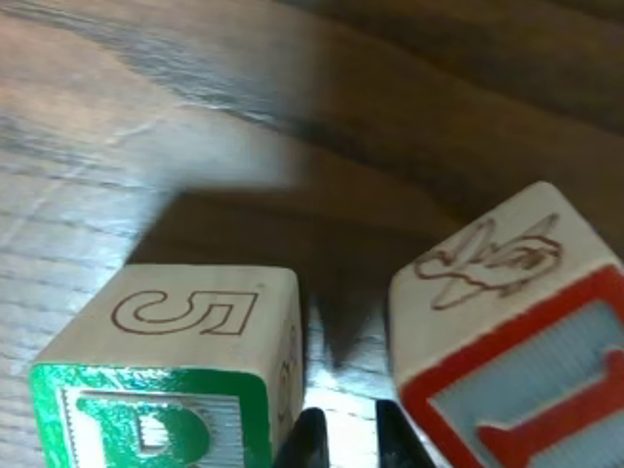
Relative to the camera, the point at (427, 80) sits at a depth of 88 millimeters.
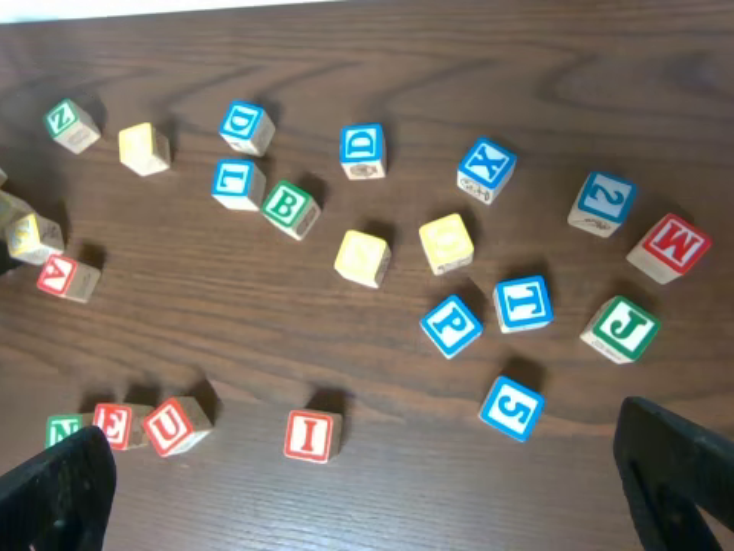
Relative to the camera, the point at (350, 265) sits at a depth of 348 millimeters.
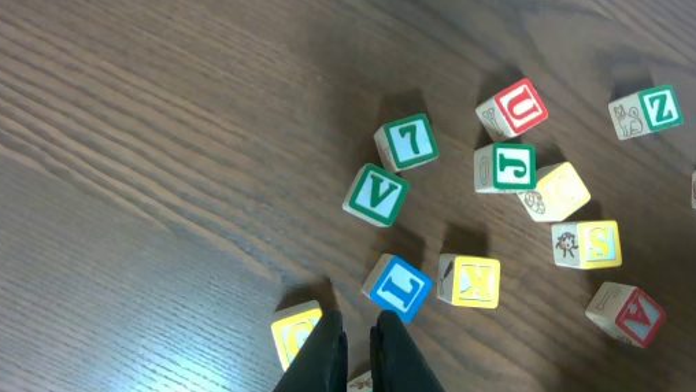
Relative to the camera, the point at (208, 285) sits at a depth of 284 millimeters.
